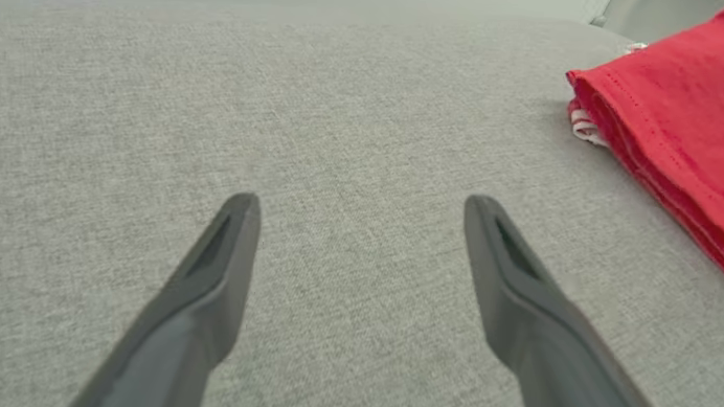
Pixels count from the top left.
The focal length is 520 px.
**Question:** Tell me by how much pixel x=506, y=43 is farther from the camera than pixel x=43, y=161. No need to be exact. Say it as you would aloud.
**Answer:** Two hundred nineteen millimetres.

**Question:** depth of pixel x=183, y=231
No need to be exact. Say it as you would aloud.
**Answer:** One hundred sixty millimetres.

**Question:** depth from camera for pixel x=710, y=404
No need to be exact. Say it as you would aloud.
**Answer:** One hundred seventy-six millimetres.

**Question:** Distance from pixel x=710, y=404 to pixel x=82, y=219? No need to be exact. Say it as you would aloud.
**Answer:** Two hundred fifteen millimetres.

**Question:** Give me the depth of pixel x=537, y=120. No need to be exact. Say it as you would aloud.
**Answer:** Two hundred eighty-six millimetres.

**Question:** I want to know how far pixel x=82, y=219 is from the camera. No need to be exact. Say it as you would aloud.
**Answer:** One hundred fifty-three millimetres.

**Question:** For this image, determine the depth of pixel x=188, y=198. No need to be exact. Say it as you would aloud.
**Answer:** One hundred seventy-one millimetres.

